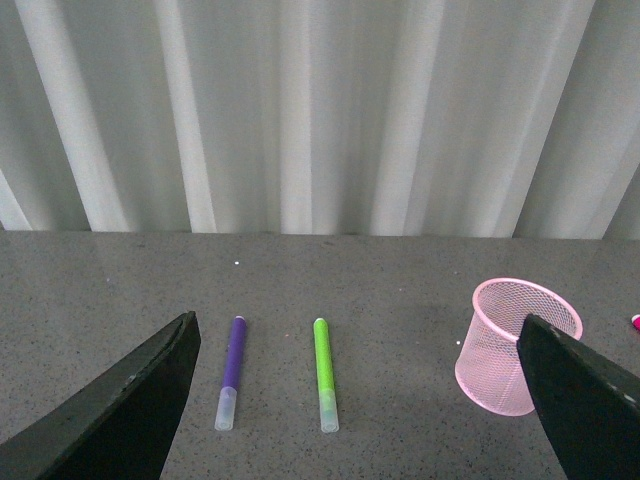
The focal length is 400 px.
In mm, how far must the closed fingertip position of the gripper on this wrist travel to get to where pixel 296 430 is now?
290

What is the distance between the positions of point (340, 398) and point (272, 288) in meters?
0.186

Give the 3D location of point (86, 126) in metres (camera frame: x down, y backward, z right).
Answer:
(-0.159, -0.527, -0.311)

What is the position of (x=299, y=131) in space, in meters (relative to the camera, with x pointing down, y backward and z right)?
(-0.156, -0.544, -0.028)

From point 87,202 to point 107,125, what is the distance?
0.428ft

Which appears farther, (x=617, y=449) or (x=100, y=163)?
(x=100, y=163)

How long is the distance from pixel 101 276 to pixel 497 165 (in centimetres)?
58.9

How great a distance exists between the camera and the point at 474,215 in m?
0.662

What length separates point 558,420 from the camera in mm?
85

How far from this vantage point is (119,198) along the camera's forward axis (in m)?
0.596

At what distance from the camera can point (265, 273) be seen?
0.552 m

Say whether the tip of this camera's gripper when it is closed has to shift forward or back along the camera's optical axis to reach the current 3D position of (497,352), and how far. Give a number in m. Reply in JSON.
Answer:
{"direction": "forward", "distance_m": 0.237}

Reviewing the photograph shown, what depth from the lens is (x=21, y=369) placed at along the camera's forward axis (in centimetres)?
39.8

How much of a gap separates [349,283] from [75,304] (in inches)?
13.53

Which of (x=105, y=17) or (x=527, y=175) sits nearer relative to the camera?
(x=105, y=17)

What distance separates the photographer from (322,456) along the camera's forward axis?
1.093 feet

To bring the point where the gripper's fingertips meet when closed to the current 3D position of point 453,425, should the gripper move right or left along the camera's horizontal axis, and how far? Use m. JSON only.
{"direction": "right", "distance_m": 0.113}

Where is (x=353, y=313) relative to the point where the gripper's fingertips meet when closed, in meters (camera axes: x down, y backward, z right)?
(0.061, -0.385, 0.032)

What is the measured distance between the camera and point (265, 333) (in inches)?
17.85

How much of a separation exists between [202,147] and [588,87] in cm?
55.1

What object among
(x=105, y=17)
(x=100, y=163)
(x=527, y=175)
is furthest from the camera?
(x=527, y=175)

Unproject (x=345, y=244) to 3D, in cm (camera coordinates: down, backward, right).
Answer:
(-0.2, -62.5, 4.0)

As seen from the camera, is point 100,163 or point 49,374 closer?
point 49,374

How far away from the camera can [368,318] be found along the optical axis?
481 millimetres

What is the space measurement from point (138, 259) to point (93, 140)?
17.3cm

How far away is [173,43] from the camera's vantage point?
47.3 centimetres

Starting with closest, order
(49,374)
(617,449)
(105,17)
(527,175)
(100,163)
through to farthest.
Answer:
(617,449) → (49,374) → (105,17) → (100,163) → (527,175)
